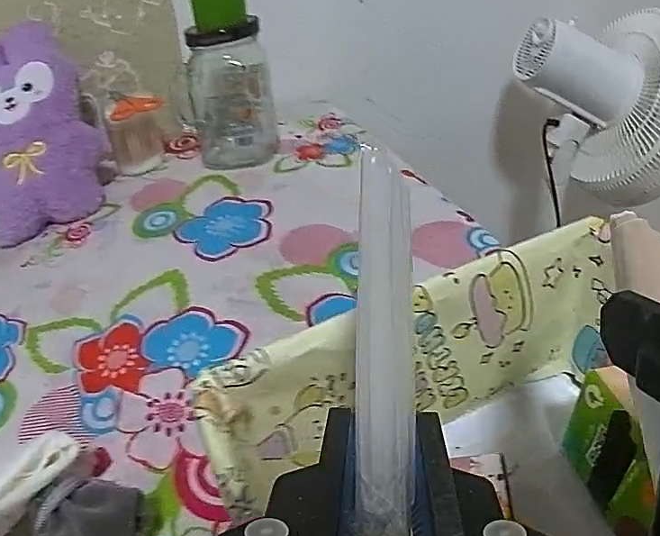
Of the two, the surface at (566, 99) and the surface at (115, 203), the one nearest the camera is the surface at (115, 203).
As the crow flies, the surface at (115, 203) to the surface at (141, 261) is twelve centimetres.
Of the surface at (462, 227) and the surface at (383, 4), the more distant from the viewpoint is the surface at (383, 4).
The camera is separated from the surface at (141, 261) by forty-two centimetres.
Looking at the surface at (342, 117) and the surface at (395, 338), the camera sits closer to the surface at (395, 338).
The distance separating the surface at (462, 227) and the surface at (342, 117) is roughly twenty-six centimetres.
